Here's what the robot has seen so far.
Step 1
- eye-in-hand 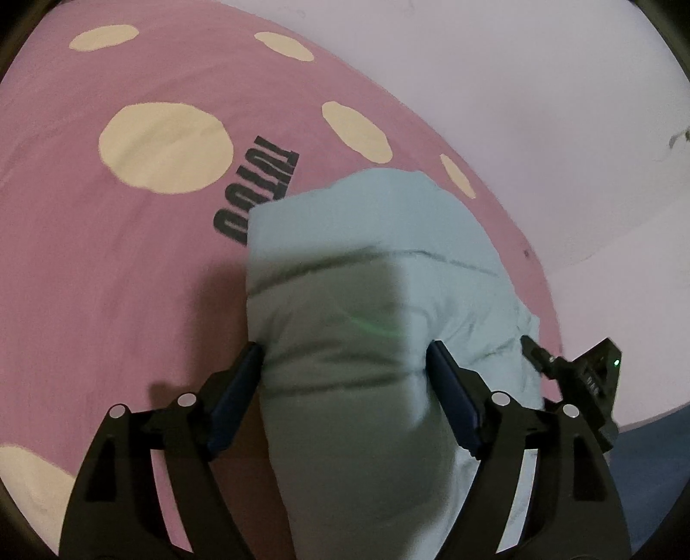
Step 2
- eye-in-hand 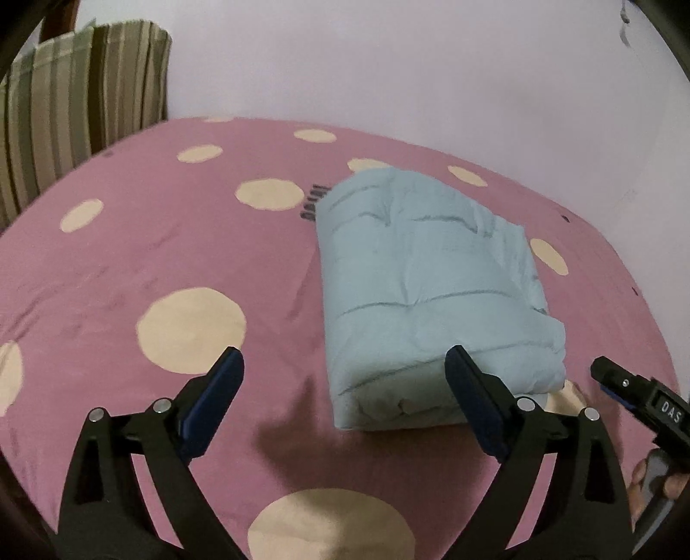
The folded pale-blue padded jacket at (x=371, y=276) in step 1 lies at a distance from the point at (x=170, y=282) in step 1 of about 9.2 centimeters.
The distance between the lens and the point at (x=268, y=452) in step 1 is 10.5 centimeters.
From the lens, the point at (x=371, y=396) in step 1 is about 9.0 centimeters away.
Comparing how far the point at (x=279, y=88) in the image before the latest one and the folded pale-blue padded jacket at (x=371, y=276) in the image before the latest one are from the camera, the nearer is the folded pale-blue padded jacket at (x=371, y=276) in the image before the latest one.
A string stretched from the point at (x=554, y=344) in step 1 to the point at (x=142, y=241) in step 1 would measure 92.3 centimeters.
